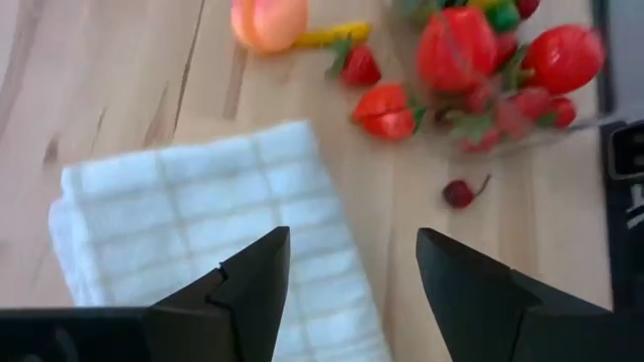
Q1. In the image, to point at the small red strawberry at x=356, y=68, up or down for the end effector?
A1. Up, in the camera frame.

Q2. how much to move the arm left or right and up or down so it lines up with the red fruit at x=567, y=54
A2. 18 centimetres right and 6 centimetres up should do it.

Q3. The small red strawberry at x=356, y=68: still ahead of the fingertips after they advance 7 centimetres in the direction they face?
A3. Yes.

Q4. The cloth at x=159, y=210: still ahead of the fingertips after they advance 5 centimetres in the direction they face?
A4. Yes.

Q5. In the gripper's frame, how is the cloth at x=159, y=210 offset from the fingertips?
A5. The fingertips will meet the cloth at x=159, y=210 after a gripper-frame move of 12 centimetres left, 3 centimetres down and 9 centimetres forward.

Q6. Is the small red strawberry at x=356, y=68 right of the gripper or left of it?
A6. Right, judging by the image.

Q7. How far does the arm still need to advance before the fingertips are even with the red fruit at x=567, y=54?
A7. 18 centimetres or so.

